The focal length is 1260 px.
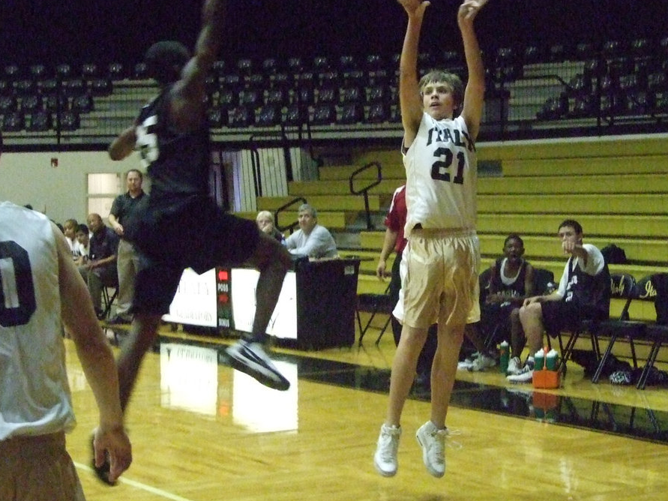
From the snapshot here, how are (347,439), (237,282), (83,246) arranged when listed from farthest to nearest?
(83,246) > (237,282) > (347,439)

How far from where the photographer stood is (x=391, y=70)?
1865 cm

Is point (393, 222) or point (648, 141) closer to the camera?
point (393, 222)

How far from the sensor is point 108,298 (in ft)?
52.3

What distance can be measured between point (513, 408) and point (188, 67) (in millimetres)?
4707

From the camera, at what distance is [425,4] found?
5.80 meters

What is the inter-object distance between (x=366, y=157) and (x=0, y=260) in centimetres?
1592

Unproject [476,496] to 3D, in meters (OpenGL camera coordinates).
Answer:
(0.65, -1.12, -5.75)

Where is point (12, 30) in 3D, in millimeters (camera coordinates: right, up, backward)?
(-5581, 3818, -21799)

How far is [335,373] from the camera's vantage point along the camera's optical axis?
34.2ft

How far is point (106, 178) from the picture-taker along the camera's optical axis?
75.6 feet

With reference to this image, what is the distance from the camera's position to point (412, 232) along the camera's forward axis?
19.5 ft

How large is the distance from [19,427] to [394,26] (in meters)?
17.8

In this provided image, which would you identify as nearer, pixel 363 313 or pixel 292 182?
pixel 363 313

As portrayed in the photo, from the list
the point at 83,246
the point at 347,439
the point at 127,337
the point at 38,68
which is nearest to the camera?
the point at 127,337

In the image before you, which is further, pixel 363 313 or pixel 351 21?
pixel 351 21

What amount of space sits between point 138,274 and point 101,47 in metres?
17.5

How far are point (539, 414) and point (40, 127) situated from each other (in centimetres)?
1330

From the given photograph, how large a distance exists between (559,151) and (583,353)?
5838mm

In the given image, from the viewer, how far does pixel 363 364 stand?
1113 centimetres

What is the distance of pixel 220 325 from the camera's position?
524 inches

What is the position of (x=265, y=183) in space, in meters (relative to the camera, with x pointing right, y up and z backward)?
(-1.09, 1.07, -20.03)

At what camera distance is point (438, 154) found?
227 inches
